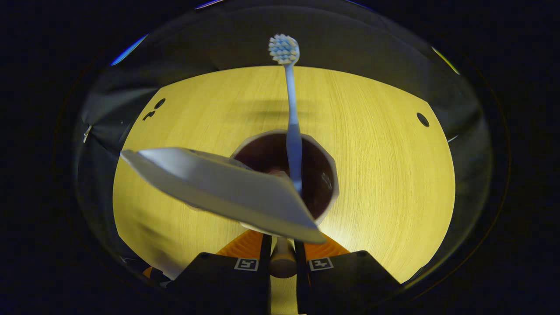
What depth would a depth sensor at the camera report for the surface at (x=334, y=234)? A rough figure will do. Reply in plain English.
Roughly 170mm from the viewpoint.
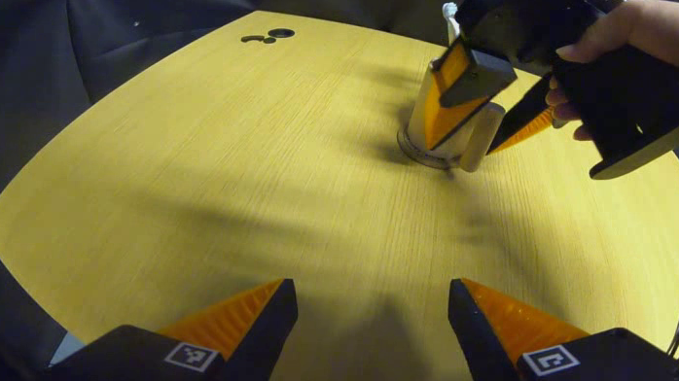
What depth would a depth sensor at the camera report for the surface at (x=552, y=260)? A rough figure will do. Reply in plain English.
Roughly 272mm from the viewpoint.
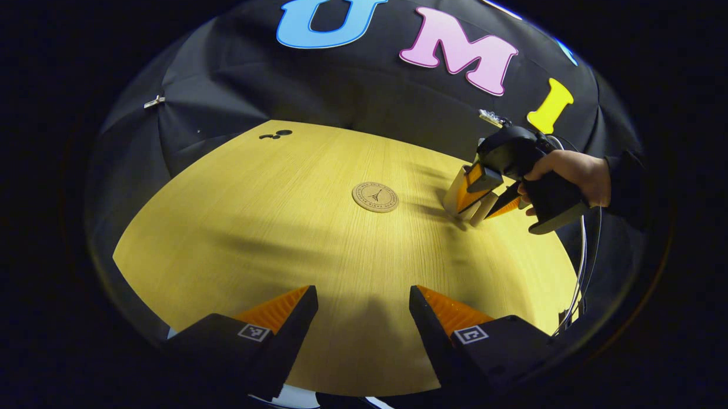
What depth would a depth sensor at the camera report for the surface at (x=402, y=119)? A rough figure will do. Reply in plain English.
Roughly 558mm from the viewpoint.
